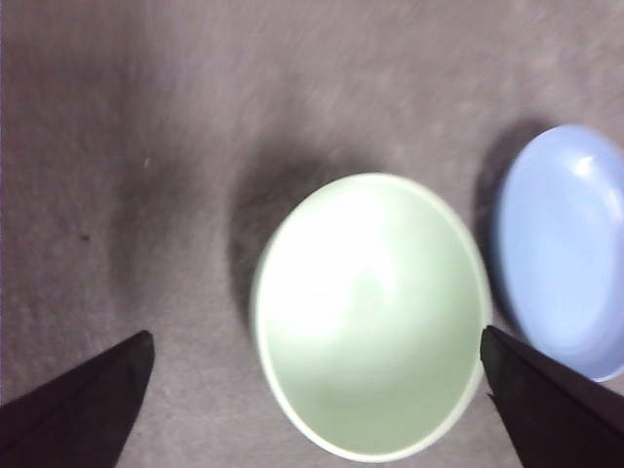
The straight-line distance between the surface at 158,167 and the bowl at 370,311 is 147 millimetres.
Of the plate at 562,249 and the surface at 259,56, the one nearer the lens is the surface at 259,56.
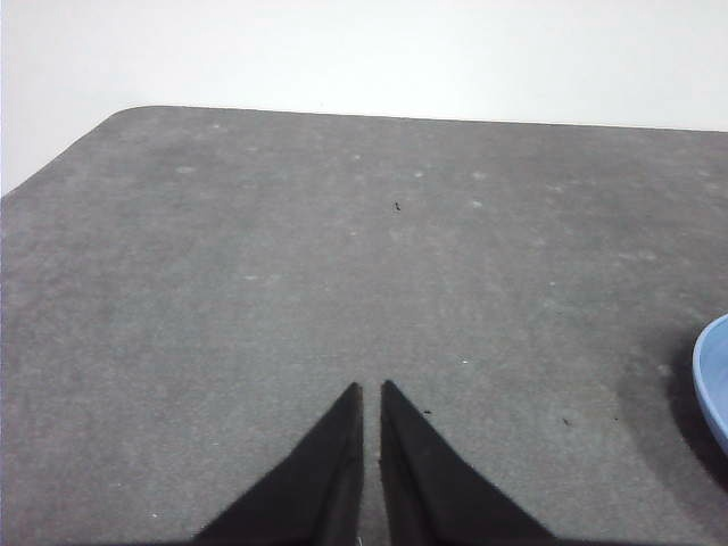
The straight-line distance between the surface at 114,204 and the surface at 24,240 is 80 millimetres.
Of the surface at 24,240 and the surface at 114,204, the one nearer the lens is the surface at 24,240.
